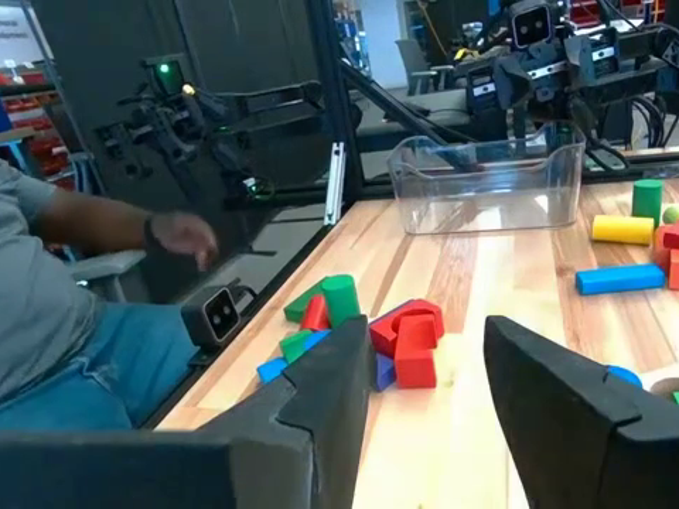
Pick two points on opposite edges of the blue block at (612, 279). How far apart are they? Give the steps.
Physical size ≈ 8.0 cm
Opposite edges: (576, 283), (664, 274)
Size in the image = √((664 - 576)² + (283 - 274)²) = 88 px
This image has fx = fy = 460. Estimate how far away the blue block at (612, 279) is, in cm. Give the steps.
Distance = focal length · physical size / size in the image = 460 · 8.0 / 88 = 41.8 cm
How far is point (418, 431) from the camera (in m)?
0.32
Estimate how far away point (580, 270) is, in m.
0.46
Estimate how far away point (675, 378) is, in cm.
32.8
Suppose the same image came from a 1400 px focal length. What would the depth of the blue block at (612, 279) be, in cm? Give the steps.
Distance = focal length · physical size / size in the image = 1400 · 8.0 / 88 = 127.3 cm
